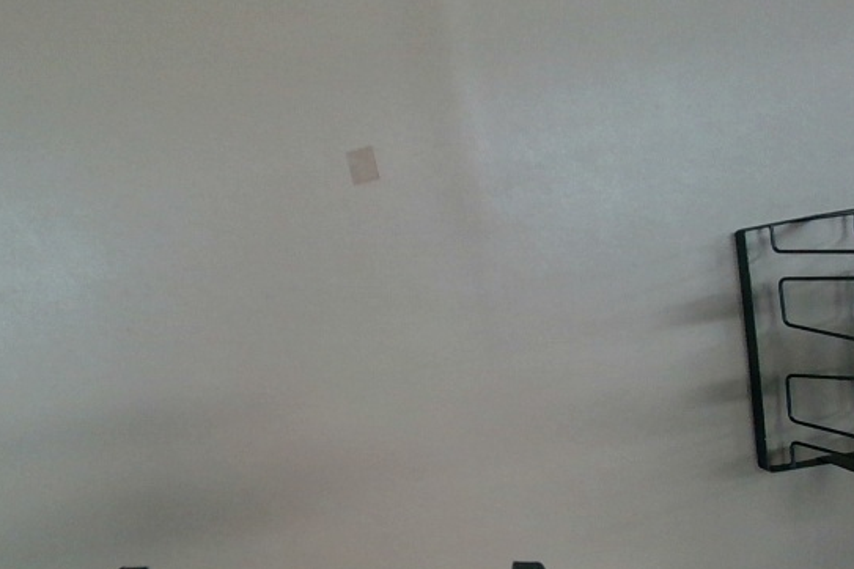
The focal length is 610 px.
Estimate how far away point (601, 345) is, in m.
0.551
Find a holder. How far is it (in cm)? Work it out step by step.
Pixel: (810, 341)
Opposite edges: (802, 217), (802, 467)
Size in the image = 467 − 217 = 250 px
True size ≈ 23.0 cm
Depth = focal length × true size ÷ size in the image = 610 × 23.0 ÷ 250 = 56.1 cm
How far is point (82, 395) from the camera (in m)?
0.545
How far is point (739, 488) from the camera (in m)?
0.568
